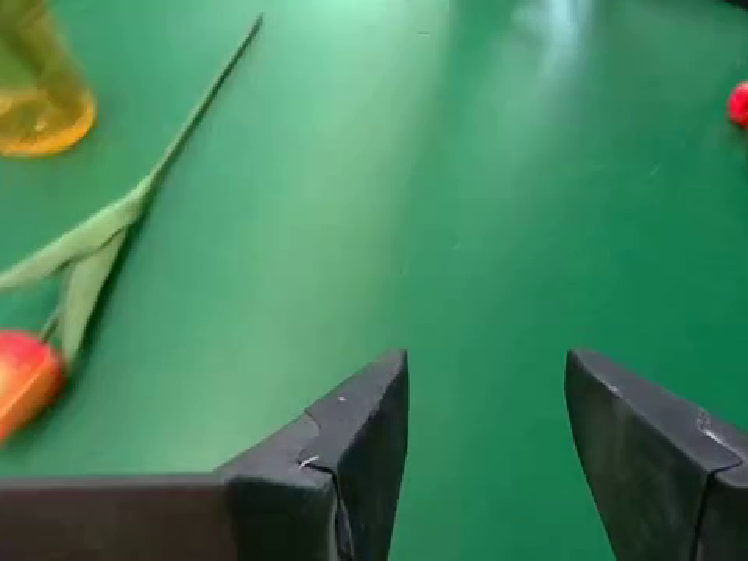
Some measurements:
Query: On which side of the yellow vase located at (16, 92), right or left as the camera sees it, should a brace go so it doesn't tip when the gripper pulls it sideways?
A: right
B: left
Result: A: right
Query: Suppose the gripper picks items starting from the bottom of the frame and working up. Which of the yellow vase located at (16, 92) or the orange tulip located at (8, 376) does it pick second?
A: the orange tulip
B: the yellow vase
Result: B: the yellow vase
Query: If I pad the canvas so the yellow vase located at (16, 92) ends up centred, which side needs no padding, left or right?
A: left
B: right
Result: B: right
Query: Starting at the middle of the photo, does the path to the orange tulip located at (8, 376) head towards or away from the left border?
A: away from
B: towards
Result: B: towards
